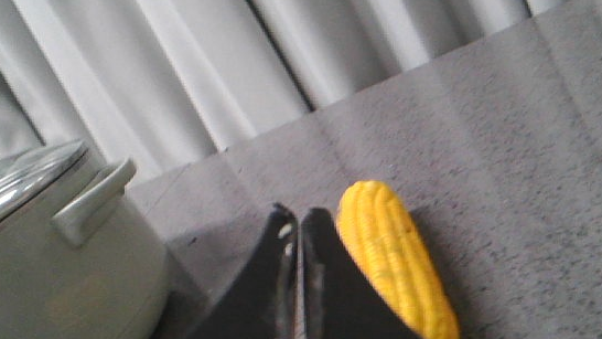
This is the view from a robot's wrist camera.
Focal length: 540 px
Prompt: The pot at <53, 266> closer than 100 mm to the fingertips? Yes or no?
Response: no

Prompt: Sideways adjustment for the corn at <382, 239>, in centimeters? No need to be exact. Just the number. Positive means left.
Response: -4

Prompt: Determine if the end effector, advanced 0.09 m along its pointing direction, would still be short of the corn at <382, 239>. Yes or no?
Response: yes

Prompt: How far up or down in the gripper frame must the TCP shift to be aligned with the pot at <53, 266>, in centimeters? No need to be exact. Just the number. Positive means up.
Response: -13

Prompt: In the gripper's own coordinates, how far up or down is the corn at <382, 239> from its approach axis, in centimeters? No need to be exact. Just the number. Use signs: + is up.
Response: -9

